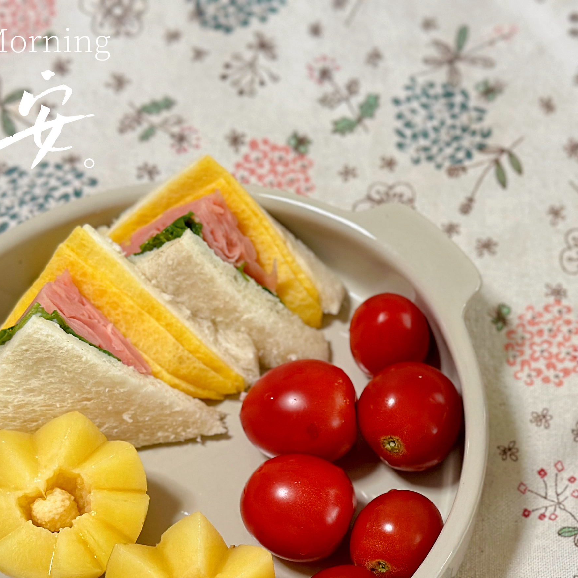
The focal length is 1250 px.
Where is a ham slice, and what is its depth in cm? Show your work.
Pixel: (212, 235)
Edges: (159, 216), (275, 268)
Apparent size = sqrt((275 - 159)^2 + (268 - 216)^2) = 127 px
Physical size: about 4.2 cm
Depth = focal length * physical size / apparent size = 1250 * 4.2 / 127 = 41.3 cm
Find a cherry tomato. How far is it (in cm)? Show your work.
Pixel: (299, 506)
Edges: (242, 495), (350, 517)
Apparent size = sqrt((350 - 242)^2 + (517 - 495)^2) = 110 px
Physical size: about 3.3 cm
Depth = focal length * physical size / apparent size = 1250 * 3.3 / 110 = 37.5 cm
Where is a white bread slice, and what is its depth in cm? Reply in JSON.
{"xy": [44, 396], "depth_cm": 39.1}
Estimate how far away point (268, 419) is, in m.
0.391
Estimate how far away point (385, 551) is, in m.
0.365
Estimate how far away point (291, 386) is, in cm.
39.0
